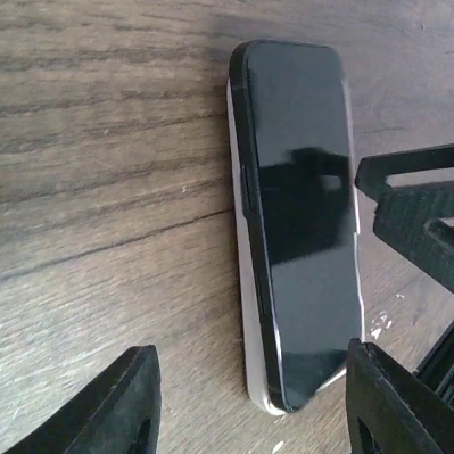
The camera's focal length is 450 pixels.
(1) how much do we translate the arm in the plane perpendicular to the gripper's axis to target the phone near (289, 120)
[m] Just the number. Count left and up as positive.
Solution: -0.014, 0.030
(2) What is the projected distance from the fingertips to the phone near (289, 120) along the approach direction? [m] Just the number.
Solution: 0.098
